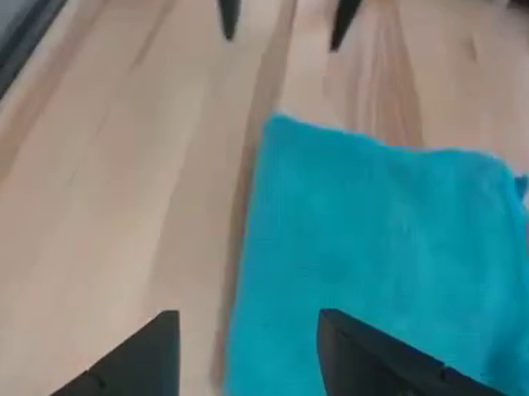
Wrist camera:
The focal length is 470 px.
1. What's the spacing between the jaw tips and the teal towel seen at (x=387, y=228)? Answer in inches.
5.7
